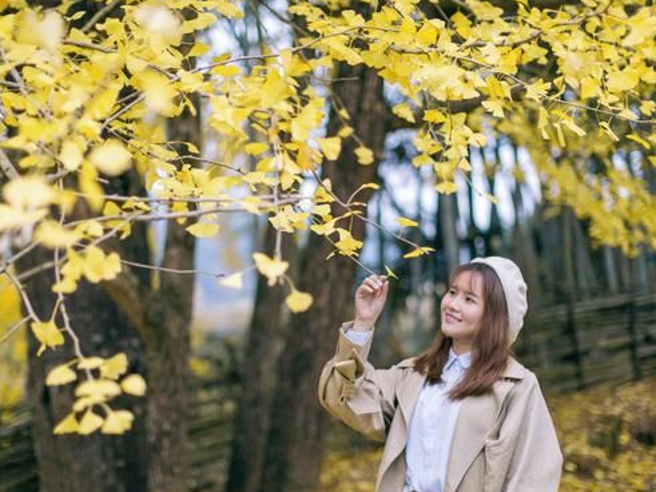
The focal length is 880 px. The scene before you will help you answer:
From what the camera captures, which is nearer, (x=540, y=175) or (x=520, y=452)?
(x=520, y=452)

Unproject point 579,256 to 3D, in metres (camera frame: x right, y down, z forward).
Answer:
(3.08, 0.12, 10.95)

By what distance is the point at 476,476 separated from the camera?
2.69m

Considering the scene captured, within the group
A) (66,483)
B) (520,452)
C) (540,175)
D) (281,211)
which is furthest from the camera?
(540,175)

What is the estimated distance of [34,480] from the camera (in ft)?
18.7

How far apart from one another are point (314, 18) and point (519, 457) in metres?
1.68

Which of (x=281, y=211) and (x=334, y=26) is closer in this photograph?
(x=281, y=211)

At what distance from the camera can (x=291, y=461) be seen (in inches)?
212

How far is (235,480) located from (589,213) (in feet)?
11.7

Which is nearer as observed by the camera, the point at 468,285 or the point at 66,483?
the point at 468,285

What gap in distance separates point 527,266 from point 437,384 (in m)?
6.98

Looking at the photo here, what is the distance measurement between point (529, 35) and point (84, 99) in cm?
143

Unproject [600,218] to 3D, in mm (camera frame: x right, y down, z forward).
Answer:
(2138, -215, 7021)

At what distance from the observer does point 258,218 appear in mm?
8736

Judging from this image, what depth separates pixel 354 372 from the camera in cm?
278

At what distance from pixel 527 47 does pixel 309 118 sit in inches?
51.1

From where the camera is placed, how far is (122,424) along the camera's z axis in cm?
162

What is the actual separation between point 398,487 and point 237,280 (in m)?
1.39

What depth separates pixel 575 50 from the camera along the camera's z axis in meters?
2.81

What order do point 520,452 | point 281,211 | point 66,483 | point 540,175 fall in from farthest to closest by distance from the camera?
point 540,175 → point 66,483 → point 520,452 → point 281,211

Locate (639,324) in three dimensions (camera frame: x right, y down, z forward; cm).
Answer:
(300, 75, 863)

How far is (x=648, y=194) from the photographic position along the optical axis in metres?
6.17

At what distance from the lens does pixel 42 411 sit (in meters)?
4.53
